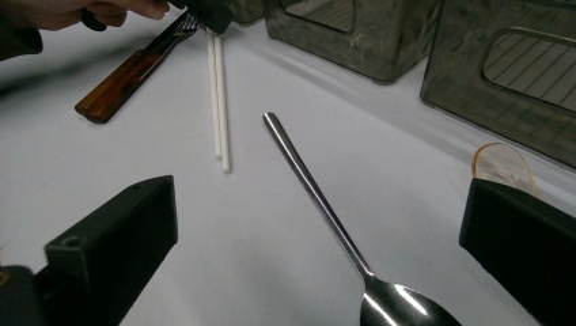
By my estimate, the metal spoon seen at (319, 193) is 17 cm from the camera.
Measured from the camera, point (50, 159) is 22 cm away.
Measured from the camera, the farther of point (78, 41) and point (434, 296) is point (78, 41).
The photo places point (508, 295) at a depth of 12 cm.
